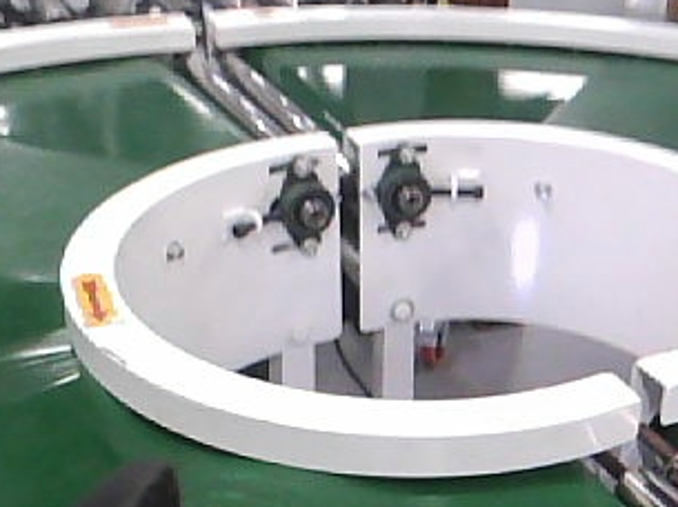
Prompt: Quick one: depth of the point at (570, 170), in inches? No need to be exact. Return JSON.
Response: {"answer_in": 46}

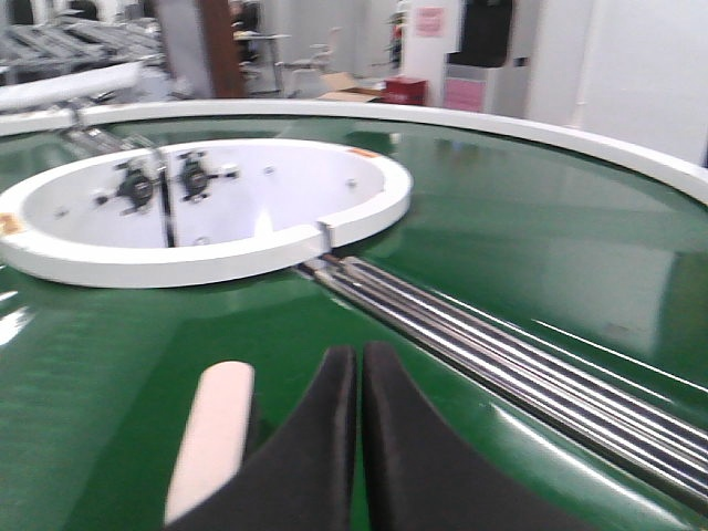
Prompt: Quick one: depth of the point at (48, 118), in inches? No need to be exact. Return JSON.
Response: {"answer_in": 55}

